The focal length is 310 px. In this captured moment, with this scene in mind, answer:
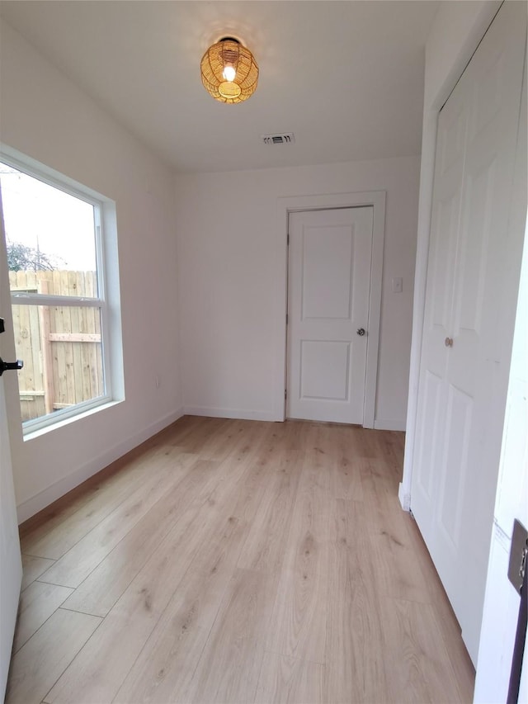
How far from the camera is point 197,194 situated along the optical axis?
3043mm

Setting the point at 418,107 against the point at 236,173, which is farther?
the point at 236,173

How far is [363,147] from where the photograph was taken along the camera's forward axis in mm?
2479

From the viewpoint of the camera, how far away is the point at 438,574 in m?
1.30

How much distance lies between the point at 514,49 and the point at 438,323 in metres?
0.91

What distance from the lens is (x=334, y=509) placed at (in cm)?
175

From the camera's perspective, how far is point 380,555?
1.42m

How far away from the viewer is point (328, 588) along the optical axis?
124 centimetres

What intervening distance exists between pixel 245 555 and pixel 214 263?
252 centimetres

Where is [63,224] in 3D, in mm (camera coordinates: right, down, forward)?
(-1281, -814, 1972)

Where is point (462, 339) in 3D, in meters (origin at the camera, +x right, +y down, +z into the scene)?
(0.74, -0.05, 1.15)

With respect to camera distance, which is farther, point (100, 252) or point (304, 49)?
point (100, 252)

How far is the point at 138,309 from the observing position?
254cm

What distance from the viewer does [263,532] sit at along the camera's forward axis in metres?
1.56

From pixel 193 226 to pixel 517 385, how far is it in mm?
3196

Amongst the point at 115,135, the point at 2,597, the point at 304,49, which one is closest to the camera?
the point at 2,597

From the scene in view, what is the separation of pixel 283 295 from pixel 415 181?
4.88 feet

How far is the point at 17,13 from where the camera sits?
4.58 feet

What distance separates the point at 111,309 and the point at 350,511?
2.13m

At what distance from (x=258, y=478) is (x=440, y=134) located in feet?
7.05

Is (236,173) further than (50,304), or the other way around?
(236,173)

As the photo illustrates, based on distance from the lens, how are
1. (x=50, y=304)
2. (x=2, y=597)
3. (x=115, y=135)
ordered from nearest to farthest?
1. (x=2, y=597)
2. (x=50, y=304)
3. (x=115, y=135)

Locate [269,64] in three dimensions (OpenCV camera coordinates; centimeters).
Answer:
(3, -154, 165)
